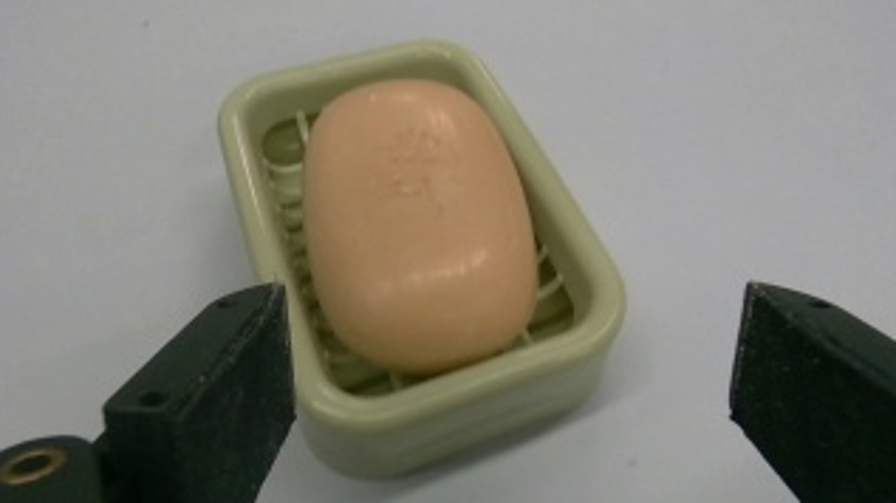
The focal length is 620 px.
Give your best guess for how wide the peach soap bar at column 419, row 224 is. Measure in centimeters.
5.7 centimeters
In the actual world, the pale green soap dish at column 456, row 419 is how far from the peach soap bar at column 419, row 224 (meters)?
0.046 meters
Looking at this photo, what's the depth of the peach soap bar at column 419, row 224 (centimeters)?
14.2 centimeters
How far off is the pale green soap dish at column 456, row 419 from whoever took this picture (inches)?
5.6 inches
